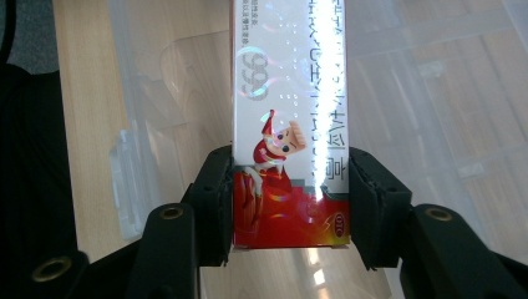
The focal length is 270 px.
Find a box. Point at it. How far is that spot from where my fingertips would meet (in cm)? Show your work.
Where the fingertips would meet: pixel (284, 170), depth ≈ 11.2 cm
Box: pixel (290, 145), depth ≈ 9.4 cm
Ahead = object depth - fingertip depth = 9.4 - 11.2 = -1.8 cm
Right of the fingertips ≈ 0.1 cm
Down from the fingertips ≈ -1.0 cm
Straight-line distance = √(ahead² + right² + down²) = √((-1.8)² + 0.1² + (-1.0)²) = 2.1 cm
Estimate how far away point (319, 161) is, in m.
0.093
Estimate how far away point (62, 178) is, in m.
0.301
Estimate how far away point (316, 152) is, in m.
0.094
